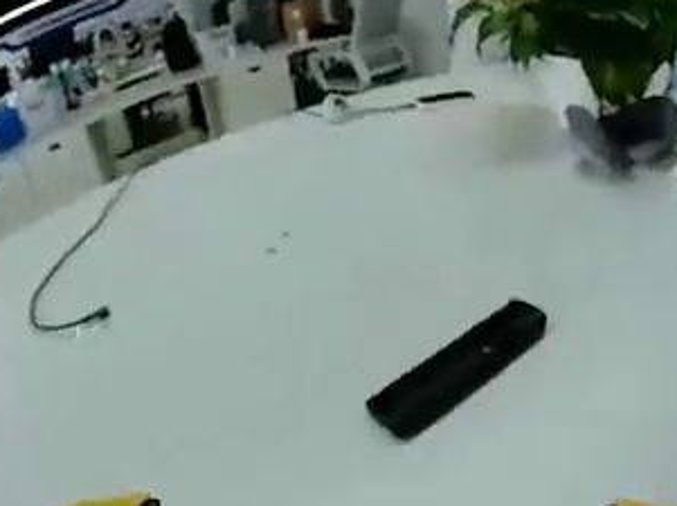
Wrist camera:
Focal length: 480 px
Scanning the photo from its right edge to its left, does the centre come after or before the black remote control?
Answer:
after
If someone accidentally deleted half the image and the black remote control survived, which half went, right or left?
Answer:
left
